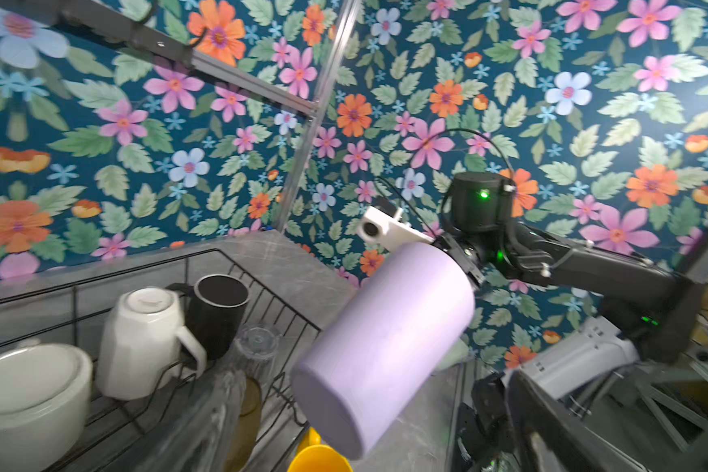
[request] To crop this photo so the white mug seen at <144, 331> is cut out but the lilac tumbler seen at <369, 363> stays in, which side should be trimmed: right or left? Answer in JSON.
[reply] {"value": "left"}
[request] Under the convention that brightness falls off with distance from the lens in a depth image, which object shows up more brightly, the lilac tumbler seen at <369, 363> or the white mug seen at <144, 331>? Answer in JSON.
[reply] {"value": "the lilac tumbler"}
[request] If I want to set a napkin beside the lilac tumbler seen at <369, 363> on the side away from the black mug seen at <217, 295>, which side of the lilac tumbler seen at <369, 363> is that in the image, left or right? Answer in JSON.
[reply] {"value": "right"}
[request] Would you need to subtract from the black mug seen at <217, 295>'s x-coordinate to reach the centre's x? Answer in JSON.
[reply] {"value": "no"}
